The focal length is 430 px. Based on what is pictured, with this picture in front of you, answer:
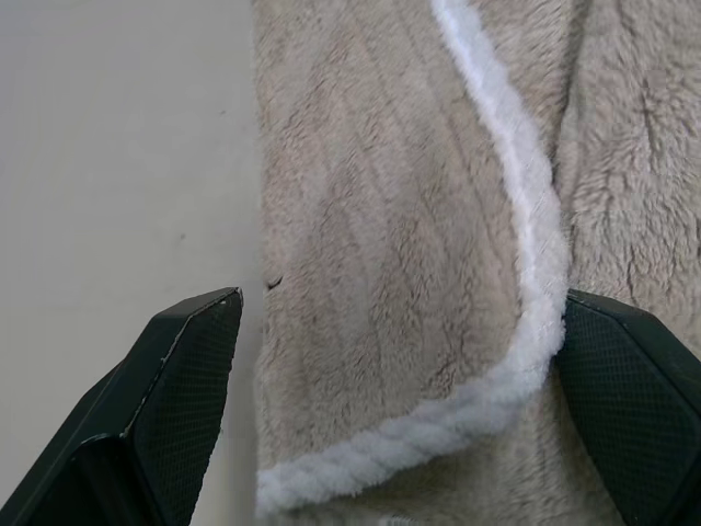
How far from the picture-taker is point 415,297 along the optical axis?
0.092 meters

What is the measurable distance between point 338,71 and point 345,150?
0.97 inches

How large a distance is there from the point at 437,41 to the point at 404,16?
0.045ft

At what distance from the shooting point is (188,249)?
165mm

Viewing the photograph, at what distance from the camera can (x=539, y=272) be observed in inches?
3.24

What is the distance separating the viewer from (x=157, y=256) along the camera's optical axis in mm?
175

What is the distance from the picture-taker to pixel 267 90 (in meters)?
0.136

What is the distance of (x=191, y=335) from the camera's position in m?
0.075

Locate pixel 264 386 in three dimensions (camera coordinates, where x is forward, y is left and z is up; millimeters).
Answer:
(113, 23, -32)

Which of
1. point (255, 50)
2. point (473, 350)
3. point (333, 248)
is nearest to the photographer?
point (473, 350)

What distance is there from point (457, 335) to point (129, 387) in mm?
57

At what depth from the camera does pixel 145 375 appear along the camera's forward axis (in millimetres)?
64

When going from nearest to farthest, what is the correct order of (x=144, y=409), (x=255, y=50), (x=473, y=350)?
(x=144, y=409) → (x=473, y=350) → (x=255, y=50)

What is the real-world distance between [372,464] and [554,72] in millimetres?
93

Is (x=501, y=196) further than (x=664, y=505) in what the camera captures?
Yes

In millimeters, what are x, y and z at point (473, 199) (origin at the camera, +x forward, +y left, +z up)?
(89, -25, 13)

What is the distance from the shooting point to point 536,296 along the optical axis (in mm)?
81

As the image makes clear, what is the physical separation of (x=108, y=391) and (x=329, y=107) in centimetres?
9.1

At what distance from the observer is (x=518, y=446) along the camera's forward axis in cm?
8.1

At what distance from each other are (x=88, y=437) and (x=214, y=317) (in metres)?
0.033

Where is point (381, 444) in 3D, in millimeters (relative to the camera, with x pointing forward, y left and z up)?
(87, -6, -36)

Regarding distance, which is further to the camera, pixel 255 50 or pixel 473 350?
pixel 255 50

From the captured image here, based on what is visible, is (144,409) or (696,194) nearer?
(144,409)
